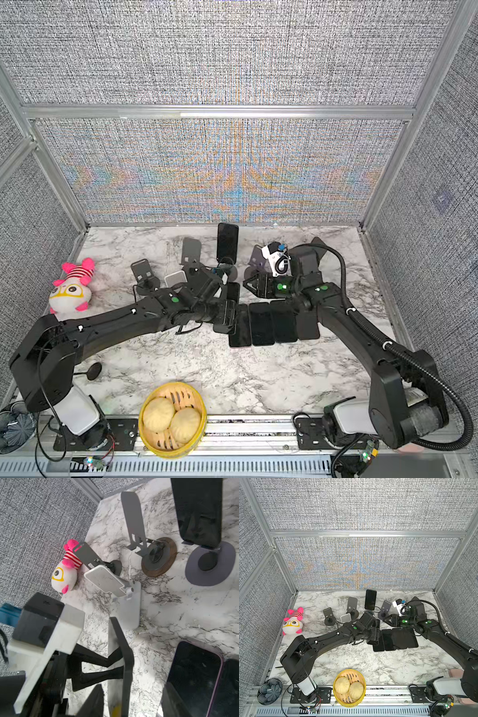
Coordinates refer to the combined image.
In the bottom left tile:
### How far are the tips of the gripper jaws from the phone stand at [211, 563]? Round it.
~0.25 metres

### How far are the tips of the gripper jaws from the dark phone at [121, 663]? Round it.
~0.06 metres

